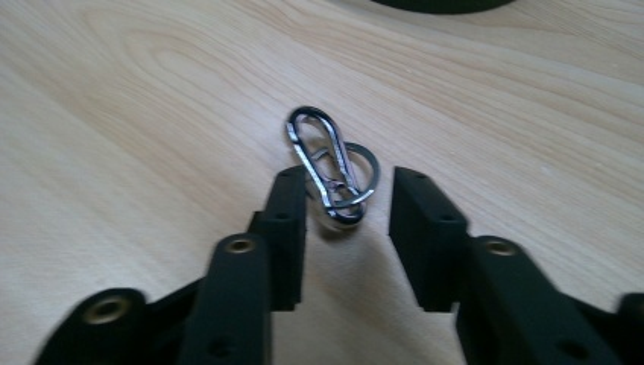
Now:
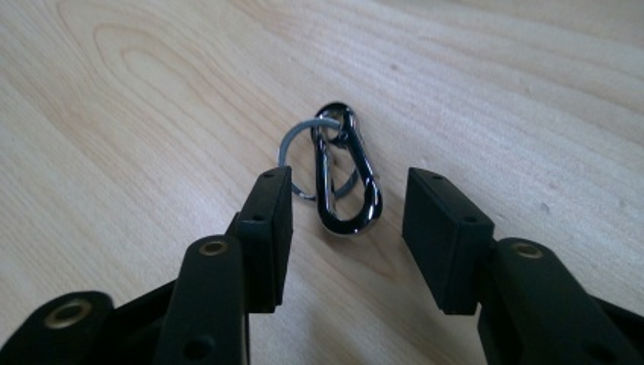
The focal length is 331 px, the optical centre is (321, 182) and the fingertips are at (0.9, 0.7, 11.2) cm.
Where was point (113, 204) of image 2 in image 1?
[137, 182]
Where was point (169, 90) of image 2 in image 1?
[203, 82]
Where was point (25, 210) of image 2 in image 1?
[21, 192]
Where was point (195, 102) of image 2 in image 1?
[230, 92]
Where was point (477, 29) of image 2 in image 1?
[466, 50]
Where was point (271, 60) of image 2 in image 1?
[303, 63]
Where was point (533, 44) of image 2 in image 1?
[507, 61]
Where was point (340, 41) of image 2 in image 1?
[363, 53]
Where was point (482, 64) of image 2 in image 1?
[474, 72]
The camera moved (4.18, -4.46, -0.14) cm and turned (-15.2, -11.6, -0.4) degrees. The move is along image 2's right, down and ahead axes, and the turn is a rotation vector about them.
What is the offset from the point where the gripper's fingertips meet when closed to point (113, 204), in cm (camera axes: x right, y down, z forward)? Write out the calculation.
Match in image 1: (137, 182)
Lens distortion: small
Without the rotation = (137, 182) rotated by (15.2, 11.6, 0.4) degrees = (213, 95)
Parallax in y = 95 − 204 = -109 px
Pixels from centre = 95 − 182 = -87 px
Depth = (focal length × move down − pixels from centre × move ahead) / parallax = (331 × (-4.46) − (-87) × (-0.14)) / (-109) = (-1476.26 − 12.18) / (-109) = -1488.44 / (-109) = 13.7 cm
Right of the camera = (x − centre x) × depth / focal length = (113 − 321) × 13.7 / 331 = -8.6 cm
Down from the camera = (y − centre y) × depth / focal length = (204 − 182) × 13.7 / 331 = 0.9 cm
Offset = (right, down, depth) − fingertips = (-8.6, 0.9, 13.7) − (0.9, 0.7, 11.2) = (-9.5, 0.2, 2.5) cm
Between the fingers? no
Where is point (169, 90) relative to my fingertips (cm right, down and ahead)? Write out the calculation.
Match in image 1: (203, 82)
Lens distortion: small
Without the rotation = (203, 82) rotated by (15.2, 11.6, 0.4) degrees = (266, -17)
Parallax in y = -17 − 90 = -107 px
Pixels from centre = -17 − 182 = -199 px
Depth = (focal length × move down − pixels from centre × move ahead) / parallax = (331 × (-4.46) − (-199) × (-0.14)) / (-107) = (-1476.26 − 27.86) / (-107) = -1504.12 / (-107) = 14.1 cm
Right of the camera = (x − centre x) × depth / focal length = (169 − 321) × 14.1 / 331 = -6.5 cm
Down from the camera = (y − centre y) × depth / focal length = (90 − 182) × 14.1 / 331 = -3.9 cm
Offset = (right, down, depth) − fingertips = (-6.5, -3.9, 14.1) − (0.9, 0.7, 11.2) = (-7.4, -4.6, 2.9) cm
Between the fingers? no
